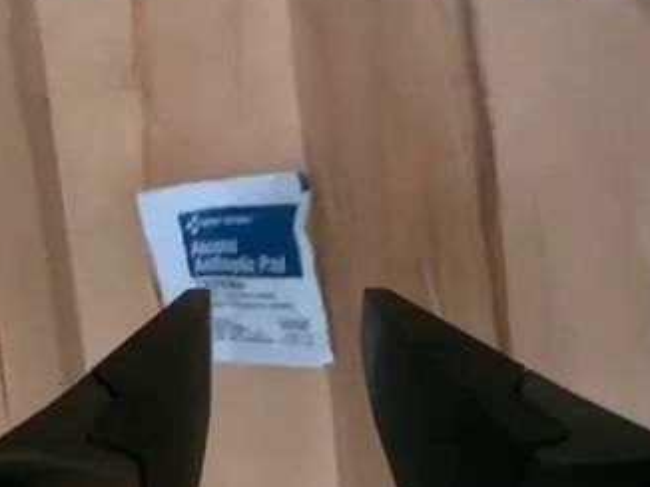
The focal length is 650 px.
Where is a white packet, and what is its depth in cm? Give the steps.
Pixel: (224, 224)
Opposite edges: (221, 181), (247, 363)
Size in the image = sqrt((247 - 221)^2 + (363 - 181)^2) = 184 px
True size: about 4.8 cm
Depth = focal length * true size / size in the image = 650 * 4.8 / 184 = 17.0 cm
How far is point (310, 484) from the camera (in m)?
0.165
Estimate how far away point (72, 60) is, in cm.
19.4
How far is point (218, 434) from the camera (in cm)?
18.0
